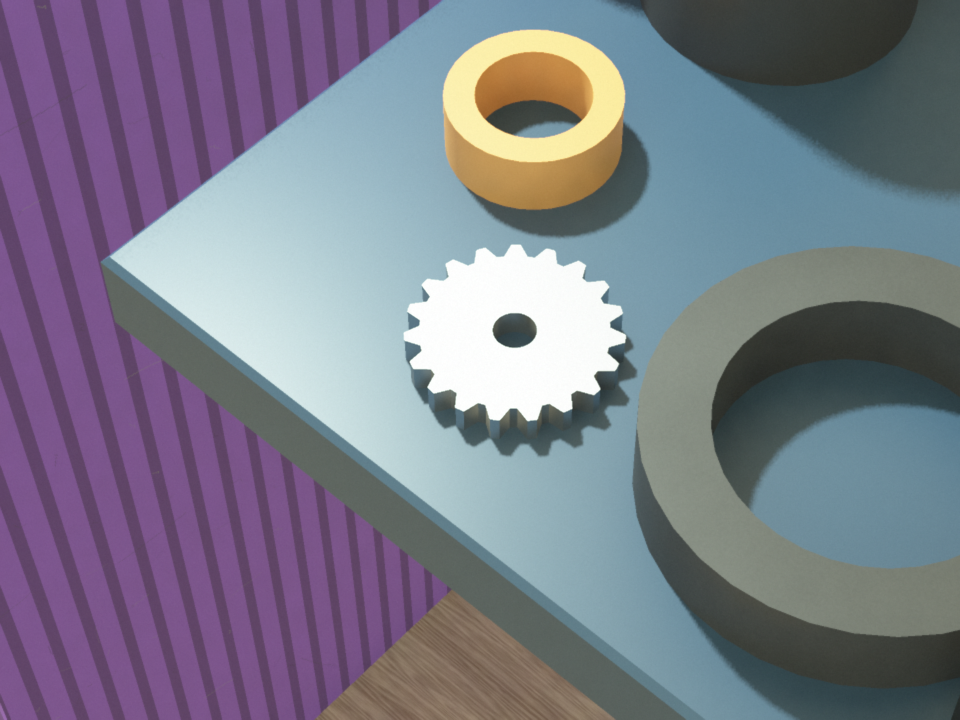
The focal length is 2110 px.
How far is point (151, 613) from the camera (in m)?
1.051
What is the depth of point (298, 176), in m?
0.574
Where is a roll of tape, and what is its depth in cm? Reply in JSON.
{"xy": [533, 160], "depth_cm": 55.1}
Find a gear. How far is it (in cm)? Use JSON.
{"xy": [503, 374], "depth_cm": 52.3}
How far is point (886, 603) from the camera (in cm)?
46.5
